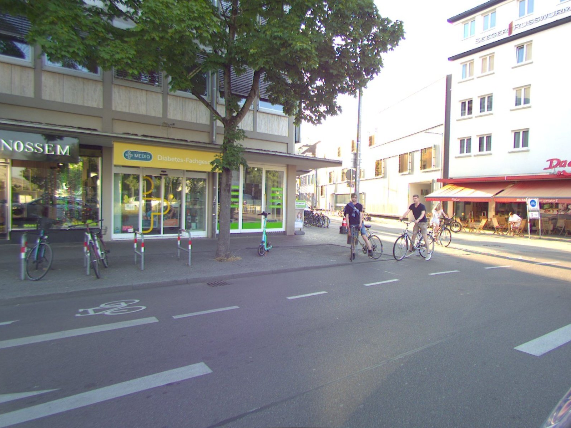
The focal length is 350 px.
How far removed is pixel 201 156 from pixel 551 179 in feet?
71.5

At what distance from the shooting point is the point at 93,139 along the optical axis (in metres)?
10.7

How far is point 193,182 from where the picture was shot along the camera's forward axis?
48.2ft

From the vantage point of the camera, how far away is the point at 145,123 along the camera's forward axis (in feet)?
40.7

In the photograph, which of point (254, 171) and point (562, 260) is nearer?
point (562, 260)

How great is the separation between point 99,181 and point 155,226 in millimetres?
4216

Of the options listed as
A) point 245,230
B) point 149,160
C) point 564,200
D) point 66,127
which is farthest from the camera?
point 564,200

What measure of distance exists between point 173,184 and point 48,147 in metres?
7.91

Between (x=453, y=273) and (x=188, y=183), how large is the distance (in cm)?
968

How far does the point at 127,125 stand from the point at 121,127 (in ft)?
0.61

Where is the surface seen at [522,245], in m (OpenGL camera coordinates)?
(9.41, -1.19, -13.71)

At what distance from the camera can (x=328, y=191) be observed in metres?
58.6

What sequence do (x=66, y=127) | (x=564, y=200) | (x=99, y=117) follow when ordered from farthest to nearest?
(x=564, y=200), (x=99, y=117), (x=66, y=127)

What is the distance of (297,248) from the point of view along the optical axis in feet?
38.5

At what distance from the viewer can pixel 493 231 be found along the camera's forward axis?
2134 centimetres

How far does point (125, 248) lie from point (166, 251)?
1.25 m

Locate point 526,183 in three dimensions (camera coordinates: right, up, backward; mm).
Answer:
(15551, 1865, -22190)

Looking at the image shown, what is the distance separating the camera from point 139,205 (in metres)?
12.4

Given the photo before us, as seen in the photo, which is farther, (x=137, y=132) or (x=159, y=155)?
(x=137, y=132)

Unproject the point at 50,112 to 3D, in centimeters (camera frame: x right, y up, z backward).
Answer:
(-707, 296, -1094)

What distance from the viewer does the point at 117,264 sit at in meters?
8.33

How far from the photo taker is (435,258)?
1007 centimetres

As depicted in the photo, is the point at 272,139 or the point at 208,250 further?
the point at 272,139
